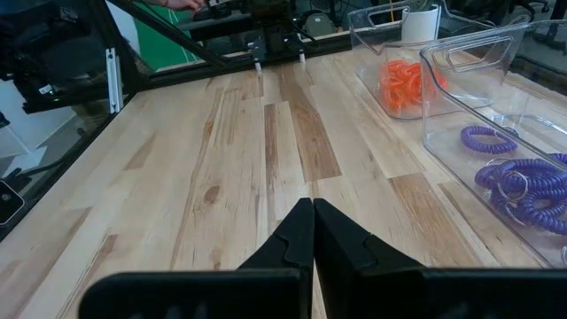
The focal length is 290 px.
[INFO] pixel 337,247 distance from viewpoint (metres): 0.072
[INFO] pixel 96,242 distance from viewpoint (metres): 0.312
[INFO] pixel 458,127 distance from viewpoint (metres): 0.336
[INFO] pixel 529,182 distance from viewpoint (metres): 0.230
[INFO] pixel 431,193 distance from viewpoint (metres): 0.286
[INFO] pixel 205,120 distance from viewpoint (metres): 0.521
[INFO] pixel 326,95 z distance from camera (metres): 0.518
